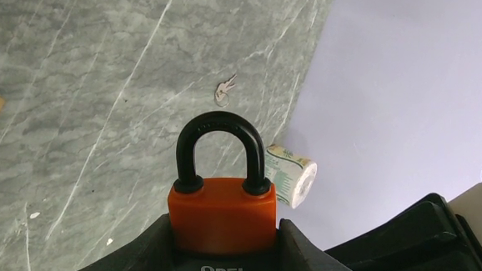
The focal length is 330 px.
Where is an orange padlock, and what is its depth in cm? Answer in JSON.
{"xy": [223, 216], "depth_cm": 12.1}
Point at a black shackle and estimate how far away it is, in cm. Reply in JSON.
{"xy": [256, 184], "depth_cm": 12.1}
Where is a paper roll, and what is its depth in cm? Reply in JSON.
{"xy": [291, 172], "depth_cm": 60.0}
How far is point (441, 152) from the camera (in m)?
0.60
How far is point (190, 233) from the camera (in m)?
0.13
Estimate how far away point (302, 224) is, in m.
0.77
